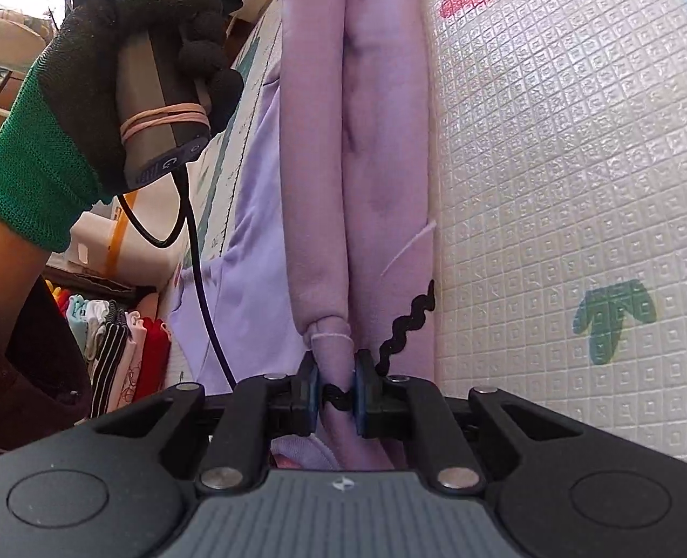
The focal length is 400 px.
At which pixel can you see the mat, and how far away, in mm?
[588,172], 111 mm

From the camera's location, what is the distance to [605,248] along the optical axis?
0.333 feet

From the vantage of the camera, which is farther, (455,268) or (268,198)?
(268,198)

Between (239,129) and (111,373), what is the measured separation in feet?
1.552

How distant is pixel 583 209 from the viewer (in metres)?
0.111

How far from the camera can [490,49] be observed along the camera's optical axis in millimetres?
160

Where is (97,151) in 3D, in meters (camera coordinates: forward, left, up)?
(0.141, 0.104, 0.053)

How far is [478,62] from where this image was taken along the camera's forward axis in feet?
0.546

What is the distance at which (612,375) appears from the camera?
0.299 ft

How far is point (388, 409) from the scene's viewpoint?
9.4cm

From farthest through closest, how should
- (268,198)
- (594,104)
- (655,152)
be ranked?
1. (268,198)
2. (594,104)
3. (655,152)

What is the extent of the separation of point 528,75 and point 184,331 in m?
0.516

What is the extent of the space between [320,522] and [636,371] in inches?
3.54

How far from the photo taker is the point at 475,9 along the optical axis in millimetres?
175

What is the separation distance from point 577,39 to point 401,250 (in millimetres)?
117

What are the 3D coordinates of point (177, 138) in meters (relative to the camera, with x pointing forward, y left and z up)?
(0.154, 0.071, 0.060)

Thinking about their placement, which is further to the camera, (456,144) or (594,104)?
(456,144)

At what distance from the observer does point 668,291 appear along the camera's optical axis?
8.2cm
